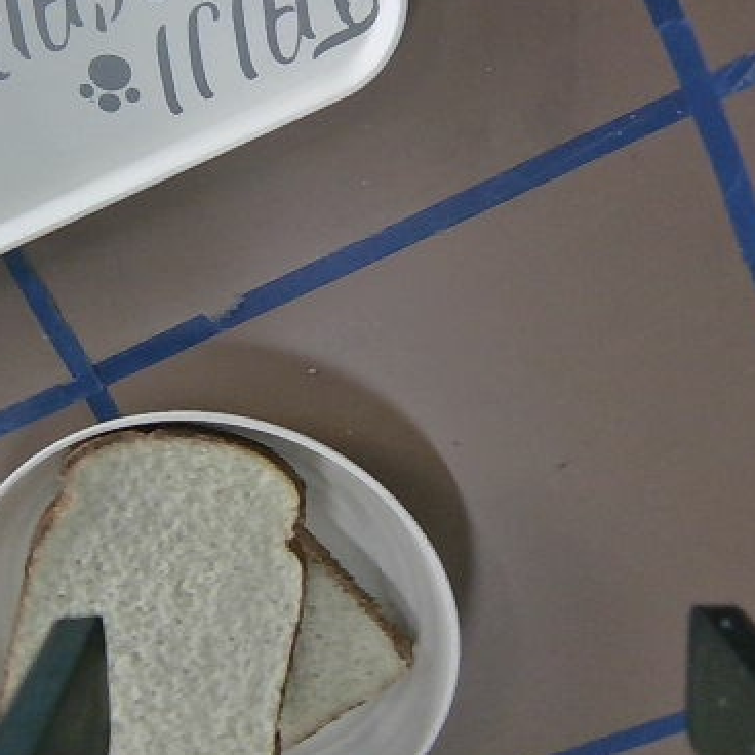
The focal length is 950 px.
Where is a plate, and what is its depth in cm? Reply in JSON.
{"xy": [382, 739], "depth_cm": 38.9}
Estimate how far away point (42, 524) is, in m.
0.350
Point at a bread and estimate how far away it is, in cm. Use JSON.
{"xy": [167, 534], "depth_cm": 35.0}
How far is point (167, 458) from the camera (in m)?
0.347
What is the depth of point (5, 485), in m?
0.357
